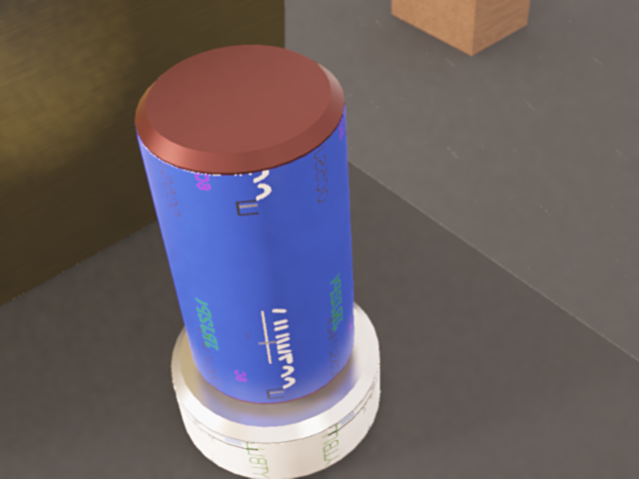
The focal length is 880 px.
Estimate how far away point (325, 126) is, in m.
0.264
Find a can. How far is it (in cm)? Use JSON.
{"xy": [255, 217], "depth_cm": 26.6}
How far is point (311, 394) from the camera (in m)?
0.340
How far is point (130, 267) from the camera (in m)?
0.445
